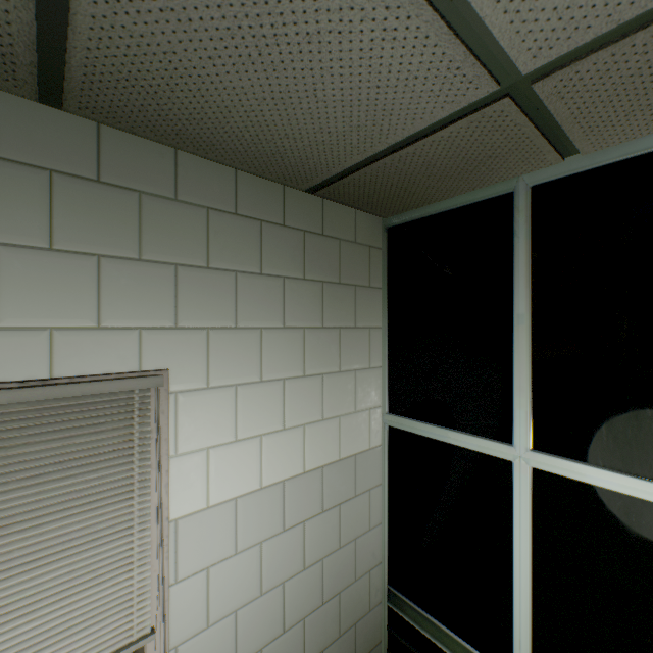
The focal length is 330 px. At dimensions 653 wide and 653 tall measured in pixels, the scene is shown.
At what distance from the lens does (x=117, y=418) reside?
1.12m

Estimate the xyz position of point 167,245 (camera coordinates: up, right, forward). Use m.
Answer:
(0.31, -0.61, 1.26)

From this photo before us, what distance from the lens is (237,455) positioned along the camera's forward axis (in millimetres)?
1446

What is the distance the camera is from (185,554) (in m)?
1.30

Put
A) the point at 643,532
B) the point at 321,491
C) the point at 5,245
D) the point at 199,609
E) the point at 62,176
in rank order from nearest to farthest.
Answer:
the point at 5,245
the point at 62,176
the point at 643,532
the point at 199,609
the point at 321,491

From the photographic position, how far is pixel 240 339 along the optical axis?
1456mm

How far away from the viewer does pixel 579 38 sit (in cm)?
77

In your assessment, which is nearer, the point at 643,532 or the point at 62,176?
the point at 62,176

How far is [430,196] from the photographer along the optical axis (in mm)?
1712

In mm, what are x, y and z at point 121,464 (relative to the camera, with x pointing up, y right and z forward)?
(-477, -705, 1126)

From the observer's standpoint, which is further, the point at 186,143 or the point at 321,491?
the point at 321,491

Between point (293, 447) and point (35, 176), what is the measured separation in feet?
4.75

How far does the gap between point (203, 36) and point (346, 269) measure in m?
1.24

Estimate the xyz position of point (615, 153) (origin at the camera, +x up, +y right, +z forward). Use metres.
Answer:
(0.65, 1.09, 1.23)

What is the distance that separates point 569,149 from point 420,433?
149 centimetres

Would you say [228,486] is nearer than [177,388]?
No

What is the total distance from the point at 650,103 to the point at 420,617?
257 cm

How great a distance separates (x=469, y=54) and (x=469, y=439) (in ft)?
5.08

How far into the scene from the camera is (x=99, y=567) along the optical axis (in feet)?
3.56

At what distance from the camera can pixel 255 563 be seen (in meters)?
1.50

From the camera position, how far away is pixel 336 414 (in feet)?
6.01

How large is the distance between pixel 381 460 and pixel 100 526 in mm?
1497

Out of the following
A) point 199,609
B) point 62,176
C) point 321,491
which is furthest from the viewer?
point 321,491
